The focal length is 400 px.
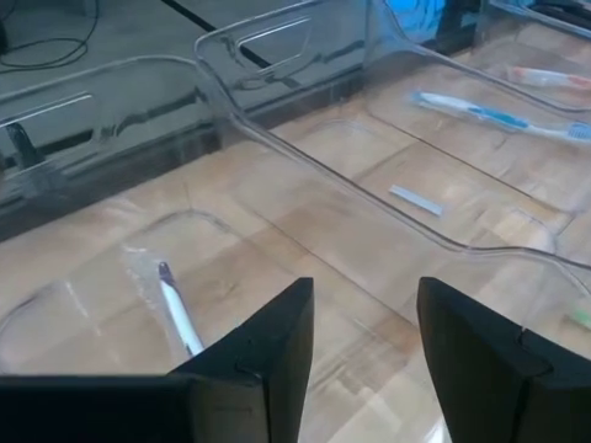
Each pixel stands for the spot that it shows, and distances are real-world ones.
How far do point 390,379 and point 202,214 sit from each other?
0.555ft

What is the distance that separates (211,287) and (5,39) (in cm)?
277.4

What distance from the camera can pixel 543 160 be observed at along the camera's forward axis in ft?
1.140

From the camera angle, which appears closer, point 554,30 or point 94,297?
point 94,297

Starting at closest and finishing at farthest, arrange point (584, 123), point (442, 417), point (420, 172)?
point (442, 417), point (420, 172), point (584, 123)

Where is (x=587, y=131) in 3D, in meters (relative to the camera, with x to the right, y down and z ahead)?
(0.303, -0.094, 0.382)

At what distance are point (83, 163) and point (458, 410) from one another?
291mm

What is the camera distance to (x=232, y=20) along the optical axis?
2.718m

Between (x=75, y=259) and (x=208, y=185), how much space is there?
0.101m

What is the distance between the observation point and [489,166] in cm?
33.8

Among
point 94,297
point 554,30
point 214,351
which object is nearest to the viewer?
point 214,351

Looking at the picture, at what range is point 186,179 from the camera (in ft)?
1.042

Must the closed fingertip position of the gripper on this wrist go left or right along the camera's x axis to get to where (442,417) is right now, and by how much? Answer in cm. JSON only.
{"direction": "right", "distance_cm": 5.4}

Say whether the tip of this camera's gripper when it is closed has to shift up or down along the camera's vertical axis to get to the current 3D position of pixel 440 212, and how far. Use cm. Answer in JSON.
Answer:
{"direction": "up", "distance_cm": 2.7}

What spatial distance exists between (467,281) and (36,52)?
2730mm

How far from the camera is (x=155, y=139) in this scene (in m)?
0.316

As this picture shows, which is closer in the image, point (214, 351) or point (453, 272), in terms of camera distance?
point (214, 351)

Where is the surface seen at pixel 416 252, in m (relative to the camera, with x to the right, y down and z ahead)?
(0.085, 0.022, 0.271)

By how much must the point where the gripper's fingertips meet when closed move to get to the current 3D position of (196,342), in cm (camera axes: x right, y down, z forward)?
(-7.2, 4.3, 10.4)

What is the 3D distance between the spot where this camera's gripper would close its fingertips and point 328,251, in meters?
0.163

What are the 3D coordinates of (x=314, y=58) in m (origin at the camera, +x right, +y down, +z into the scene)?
(0.018, -0.146, 0.357)

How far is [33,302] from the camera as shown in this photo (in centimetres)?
24.1

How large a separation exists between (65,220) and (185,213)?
0.077 m

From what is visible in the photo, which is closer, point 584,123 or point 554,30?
point 584,123

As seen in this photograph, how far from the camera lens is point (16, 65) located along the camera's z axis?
220.4 centimetres

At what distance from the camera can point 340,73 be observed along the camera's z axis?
40.3cm

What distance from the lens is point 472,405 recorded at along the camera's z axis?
7.2 centimetres
